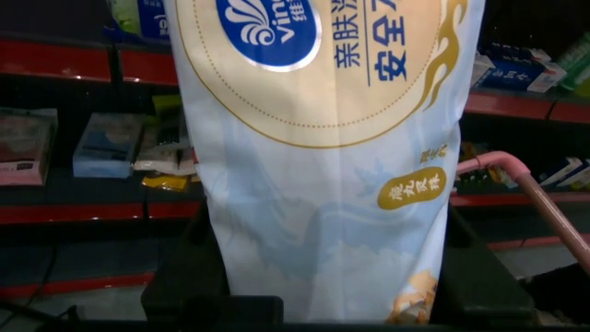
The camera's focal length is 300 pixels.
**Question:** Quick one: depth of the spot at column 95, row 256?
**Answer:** 100.6 cm.

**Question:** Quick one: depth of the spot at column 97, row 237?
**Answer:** 103.2 cm.

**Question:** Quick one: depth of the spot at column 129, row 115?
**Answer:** 79.2 cm.

